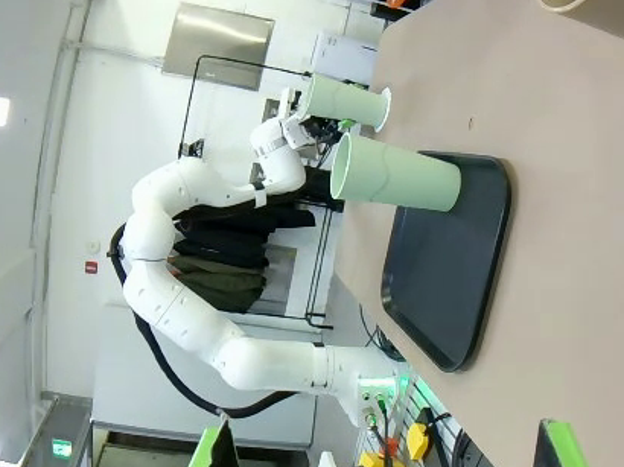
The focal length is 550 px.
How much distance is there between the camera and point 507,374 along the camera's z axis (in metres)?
0.525

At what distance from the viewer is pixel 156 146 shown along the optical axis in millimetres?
4334

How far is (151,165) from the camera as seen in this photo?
4.349m

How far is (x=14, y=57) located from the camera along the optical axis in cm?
303.2

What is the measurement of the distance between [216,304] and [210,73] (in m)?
1.857

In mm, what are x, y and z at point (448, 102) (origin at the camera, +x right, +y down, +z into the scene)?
(201, -199, 797)

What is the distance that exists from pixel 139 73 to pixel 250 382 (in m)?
3.748

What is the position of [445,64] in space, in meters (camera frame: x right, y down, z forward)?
(0.206, -0.271, 0.833)

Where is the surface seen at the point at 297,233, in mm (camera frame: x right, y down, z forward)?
(-122, -1, 4604)

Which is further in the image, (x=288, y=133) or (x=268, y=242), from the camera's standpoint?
(x=268, y=242)

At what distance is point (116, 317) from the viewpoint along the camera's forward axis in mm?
4347

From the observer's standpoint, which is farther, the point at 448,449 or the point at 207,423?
the point at 207,423

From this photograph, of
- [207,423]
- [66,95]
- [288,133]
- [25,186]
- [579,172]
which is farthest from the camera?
[207,423]

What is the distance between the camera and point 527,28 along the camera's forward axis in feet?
1.954

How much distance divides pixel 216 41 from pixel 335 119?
3420 millimetres

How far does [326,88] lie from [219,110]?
3447 millimetres

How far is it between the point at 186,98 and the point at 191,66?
0.262 m

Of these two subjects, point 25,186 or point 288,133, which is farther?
point 25,186

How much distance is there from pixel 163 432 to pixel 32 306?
156.1 cm

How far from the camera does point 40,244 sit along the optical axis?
13.686 feet

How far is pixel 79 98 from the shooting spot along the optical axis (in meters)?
4.198

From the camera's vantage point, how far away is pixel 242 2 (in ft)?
13.927

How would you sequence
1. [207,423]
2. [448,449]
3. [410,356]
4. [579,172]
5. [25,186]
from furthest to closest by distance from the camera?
[207,423] > [25,186] > [448,449] > [410,356] > [579,172]
